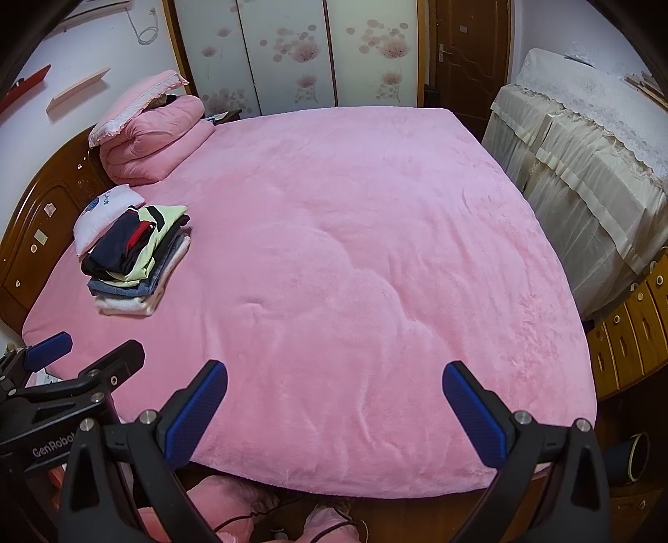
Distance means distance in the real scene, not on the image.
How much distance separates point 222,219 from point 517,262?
0.795 metres

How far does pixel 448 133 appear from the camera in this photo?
0.928 m

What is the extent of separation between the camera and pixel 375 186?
700 mm

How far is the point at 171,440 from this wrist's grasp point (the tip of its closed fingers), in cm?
9.0

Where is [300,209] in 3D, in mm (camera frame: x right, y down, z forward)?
(-95, -208, 664)

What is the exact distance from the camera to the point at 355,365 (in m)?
0.410

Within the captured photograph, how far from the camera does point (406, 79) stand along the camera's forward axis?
1.500 m

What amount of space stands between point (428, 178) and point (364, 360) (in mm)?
597

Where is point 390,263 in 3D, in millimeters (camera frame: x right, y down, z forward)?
(116, -50, 527)

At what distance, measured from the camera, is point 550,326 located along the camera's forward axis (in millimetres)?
387

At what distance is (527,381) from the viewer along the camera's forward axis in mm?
338

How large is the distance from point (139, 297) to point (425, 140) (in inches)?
44.05

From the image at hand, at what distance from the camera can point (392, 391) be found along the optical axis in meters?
0.377

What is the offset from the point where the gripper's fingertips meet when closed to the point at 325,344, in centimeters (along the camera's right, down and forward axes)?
(-1.8, 6.4, 30.8)

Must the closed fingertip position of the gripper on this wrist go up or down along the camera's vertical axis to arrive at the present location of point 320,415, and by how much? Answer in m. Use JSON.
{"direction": "down", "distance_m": 0.165}

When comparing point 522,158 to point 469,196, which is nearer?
point 469,196

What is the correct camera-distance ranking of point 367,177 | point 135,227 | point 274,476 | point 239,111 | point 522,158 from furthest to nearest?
point 239,111 → point 522,158 → point 367,177 → point 135,227 → point 274,476

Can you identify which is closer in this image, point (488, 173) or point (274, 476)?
point (274, 476)

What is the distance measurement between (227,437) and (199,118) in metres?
1.663

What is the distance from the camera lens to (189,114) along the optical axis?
1.038 meters

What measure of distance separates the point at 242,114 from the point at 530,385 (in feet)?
8.557

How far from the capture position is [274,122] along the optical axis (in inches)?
47.32

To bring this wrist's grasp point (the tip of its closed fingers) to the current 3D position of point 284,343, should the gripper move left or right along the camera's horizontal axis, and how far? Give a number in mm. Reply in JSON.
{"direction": "left", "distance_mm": 93}

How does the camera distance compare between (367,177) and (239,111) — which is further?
(239,111)

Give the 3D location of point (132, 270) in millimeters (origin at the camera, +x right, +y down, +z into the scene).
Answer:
(-488, -41, 472)

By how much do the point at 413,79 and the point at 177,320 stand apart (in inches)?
88.29

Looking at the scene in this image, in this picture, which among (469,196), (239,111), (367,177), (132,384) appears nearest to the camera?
(132,384)
